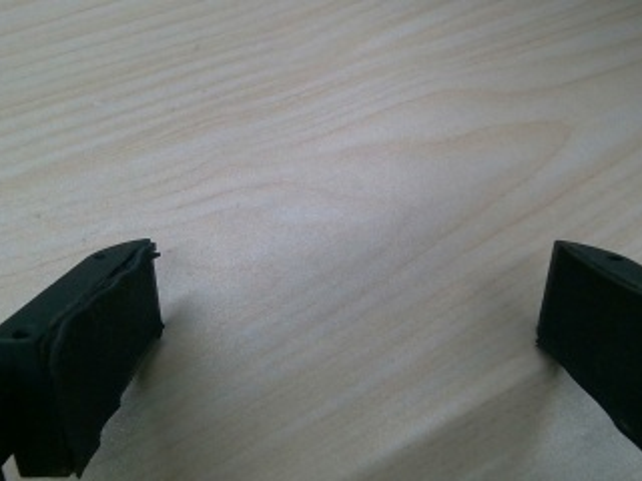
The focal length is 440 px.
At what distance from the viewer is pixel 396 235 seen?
0.111 meters

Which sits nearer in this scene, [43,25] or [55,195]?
[55,195]

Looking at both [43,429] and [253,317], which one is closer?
[43,429]

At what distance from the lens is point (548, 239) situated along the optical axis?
111mm

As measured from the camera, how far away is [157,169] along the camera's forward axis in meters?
0.119

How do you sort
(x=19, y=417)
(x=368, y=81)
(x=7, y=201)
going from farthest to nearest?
(x=368, y=81) → (x=7, y=201) → (x=19, y=417)

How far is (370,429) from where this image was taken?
0.090 metres

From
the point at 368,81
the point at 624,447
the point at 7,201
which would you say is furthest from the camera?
the point at 368,81

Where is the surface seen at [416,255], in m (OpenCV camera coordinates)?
(0.023, 0.004, 0.108)

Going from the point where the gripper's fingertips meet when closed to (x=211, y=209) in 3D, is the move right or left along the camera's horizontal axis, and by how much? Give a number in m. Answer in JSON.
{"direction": "left", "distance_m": 0.036}

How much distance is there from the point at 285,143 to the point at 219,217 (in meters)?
0.029

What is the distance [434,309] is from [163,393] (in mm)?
63

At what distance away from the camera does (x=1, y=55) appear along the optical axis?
0.140 metres

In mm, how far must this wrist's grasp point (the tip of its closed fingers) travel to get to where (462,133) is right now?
52

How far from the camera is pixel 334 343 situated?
0.098 metres

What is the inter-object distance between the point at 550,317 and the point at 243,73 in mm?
109

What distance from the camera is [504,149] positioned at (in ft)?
0.405

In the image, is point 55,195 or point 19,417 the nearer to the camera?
point 19,417

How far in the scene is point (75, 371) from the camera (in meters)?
0.063

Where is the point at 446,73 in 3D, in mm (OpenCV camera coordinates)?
(39, -52, 137)

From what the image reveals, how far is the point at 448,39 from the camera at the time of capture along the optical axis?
0.472ft

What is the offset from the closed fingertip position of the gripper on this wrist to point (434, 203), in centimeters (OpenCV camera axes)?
(2.2, -1.7, 0.1)

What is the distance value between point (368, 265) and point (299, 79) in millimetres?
66

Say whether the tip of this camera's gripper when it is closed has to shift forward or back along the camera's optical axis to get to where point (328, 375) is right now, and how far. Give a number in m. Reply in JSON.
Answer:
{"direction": "back", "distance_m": 0.019}

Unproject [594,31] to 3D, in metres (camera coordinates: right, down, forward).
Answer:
(0.091, -0.070, 0.146)

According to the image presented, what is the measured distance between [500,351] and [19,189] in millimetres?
130
